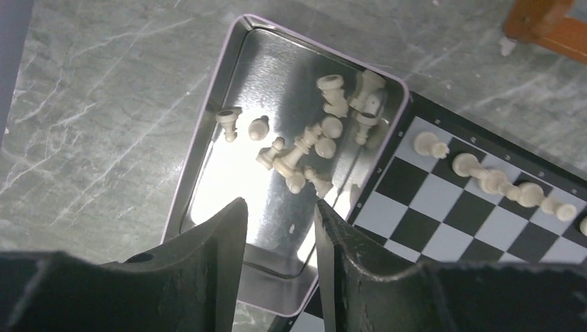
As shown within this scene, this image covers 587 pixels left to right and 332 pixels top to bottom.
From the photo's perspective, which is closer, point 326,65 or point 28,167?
point 326,65

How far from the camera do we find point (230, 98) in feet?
0.752

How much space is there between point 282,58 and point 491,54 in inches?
6.17

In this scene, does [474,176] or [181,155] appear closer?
[474,176]

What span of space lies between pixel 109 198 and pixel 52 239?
7.2 cm

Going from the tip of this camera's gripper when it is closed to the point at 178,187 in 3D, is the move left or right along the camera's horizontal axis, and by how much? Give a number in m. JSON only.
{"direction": "left", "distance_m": 0.070}

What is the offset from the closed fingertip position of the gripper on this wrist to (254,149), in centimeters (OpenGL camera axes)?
(-2.5, 3.2, -9.1)

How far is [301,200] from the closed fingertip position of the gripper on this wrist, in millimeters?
105

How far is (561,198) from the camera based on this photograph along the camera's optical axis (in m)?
0.234

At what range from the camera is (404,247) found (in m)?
0.248

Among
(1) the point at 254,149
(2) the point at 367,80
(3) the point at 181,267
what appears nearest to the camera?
(3) the point at 181,267

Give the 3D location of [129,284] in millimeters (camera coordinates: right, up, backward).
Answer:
(-25, -18, -44)

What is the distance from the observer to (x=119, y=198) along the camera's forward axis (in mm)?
257

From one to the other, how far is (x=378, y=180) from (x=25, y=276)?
0.222 metres

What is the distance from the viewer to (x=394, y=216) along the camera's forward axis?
241 millimetres

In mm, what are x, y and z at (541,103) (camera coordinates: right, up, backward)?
(194, 50, -230)

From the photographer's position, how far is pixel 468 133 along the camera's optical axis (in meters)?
0.221

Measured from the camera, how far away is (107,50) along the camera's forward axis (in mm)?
224

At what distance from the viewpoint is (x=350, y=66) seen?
0.222m

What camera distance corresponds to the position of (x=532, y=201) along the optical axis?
22.1 centimetres

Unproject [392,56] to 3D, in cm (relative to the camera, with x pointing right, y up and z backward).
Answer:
(7.4, 8.3, -22.2)

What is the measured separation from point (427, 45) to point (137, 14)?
215 millimetres

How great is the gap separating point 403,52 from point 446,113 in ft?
0.181

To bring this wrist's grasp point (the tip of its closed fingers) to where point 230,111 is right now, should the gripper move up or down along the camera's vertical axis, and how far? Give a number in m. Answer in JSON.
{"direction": "up", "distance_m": 0.060}

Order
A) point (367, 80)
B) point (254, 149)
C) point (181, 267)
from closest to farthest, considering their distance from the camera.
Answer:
point (181, 267) < point (367, 80) < point (254, 149)

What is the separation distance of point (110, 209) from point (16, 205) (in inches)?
3.29
